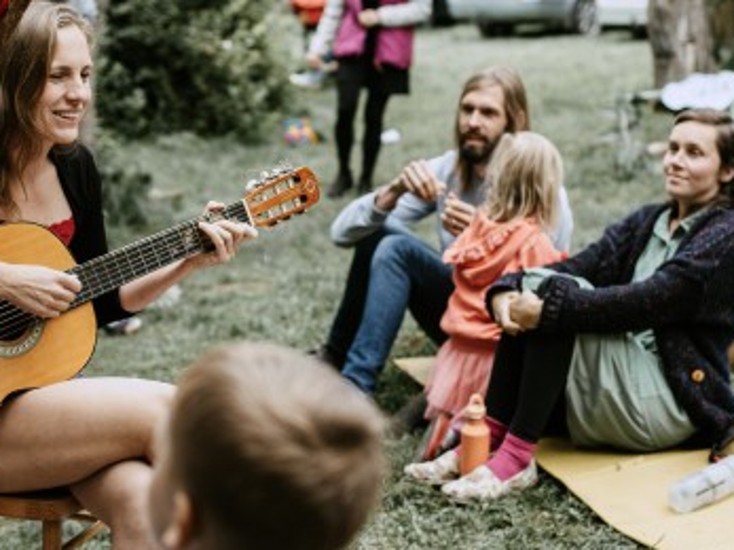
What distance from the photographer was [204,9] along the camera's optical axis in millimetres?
12028

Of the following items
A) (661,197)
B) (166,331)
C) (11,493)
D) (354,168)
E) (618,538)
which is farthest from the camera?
(354,168)

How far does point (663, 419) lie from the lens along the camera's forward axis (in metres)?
4.77

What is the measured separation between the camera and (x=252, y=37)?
1204 centimetres

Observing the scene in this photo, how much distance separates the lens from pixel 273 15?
498 inches

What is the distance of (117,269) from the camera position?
3383mm

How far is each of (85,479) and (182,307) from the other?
3961 mm

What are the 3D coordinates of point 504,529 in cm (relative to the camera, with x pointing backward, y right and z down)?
(-443, 38, 71)

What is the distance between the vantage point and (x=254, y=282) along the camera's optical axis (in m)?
7.38

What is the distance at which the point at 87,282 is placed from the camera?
336 centimetres

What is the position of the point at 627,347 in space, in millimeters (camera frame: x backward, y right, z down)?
(-4751, 773, 216)

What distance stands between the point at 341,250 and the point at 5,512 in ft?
15.7

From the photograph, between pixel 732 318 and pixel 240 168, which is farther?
pixel 240 168

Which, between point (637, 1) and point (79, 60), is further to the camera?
point (637, 1)

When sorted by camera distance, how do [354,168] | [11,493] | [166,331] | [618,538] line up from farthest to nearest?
[354,168] > [166,331] > [618,538] > [11,493]

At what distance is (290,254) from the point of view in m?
7.74

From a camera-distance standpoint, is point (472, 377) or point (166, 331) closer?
point (472, 377)

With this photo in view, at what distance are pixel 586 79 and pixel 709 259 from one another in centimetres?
940

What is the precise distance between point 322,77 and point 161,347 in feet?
26.6

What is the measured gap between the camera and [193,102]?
1180cm

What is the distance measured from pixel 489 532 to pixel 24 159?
1.75 metres

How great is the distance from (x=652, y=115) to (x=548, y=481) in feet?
20.1

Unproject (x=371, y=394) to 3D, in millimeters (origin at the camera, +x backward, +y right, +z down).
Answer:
(-5451, 14, 408)
